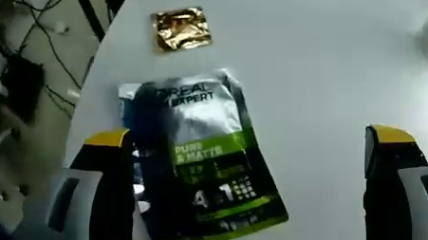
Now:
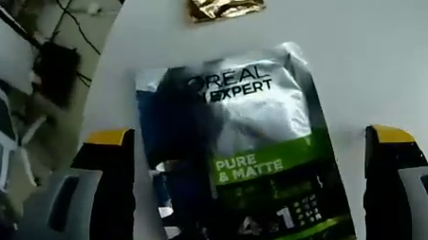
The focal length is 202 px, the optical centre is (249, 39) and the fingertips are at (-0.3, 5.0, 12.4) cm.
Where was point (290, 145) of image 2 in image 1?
[226, 137]
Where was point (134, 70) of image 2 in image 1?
[116, 84]
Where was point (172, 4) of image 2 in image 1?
[144, 36]
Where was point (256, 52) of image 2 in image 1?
[204, 74]
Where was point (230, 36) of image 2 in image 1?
[186, 62]
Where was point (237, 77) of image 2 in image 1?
[190, 90]
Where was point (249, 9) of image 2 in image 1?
[200, 43]
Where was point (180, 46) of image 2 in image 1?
[151, 68]
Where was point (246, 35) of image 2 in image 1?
[197, 62]
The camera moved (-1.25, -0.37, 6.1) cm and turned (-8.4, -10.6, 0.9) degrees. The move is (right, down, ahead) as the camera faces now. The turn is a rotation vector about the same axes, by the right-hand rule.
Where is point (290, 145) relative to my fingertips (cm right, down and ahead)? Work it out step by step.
Match in image 1: (226, 137)
Lens distortion: significant, but it mostly cancels in the depth
With the camera's turn undone = (226, 137) rotated by (8.4, 10.6, -0.9) degrees = (265, 102)
Shift in y = 102 − 145 = -43 px
Pixels from centre = 102 − 39 = 63 px
Depth = (focal length × move down − pixels from centre × move ahead) ÷ shift = (202 × (-0.37) − 63 × 6.1) ÷ (-43) = (-74.74 − 384.3) ÷ (-43) = -459.04 ÷ (-43) = 10.7 cm
Right of the camera ≈ 2.5 cm
Down from the camera ≈ 6.3 cm
From the fingertips = (right, down, depth) − fingertips = (2.5, 6.3, 10.7) − (-0.3, 5.0, 12.4) = (2.8, 1.3, -1.7) cm
If I closed now, would that point be between the fingertips? maybe
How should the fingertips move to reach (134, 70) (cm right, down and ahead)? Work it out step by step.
Match in image 1: (116, 84)
Lens distortion: too large to triangulate
Depth ≈ 13.2 cm
Right of the camera ≈ -8.6 cm
Down from the camera ≈ 2.3 cm
From the fingertips = (right, down, depth) − fingertips = (-8.6, 2.3, 13.2) − (-0.3, 5.0, 12.4) = (-8.3, -2.7, 0.8) cm
If I closed now, would that point be between the fingertips? no
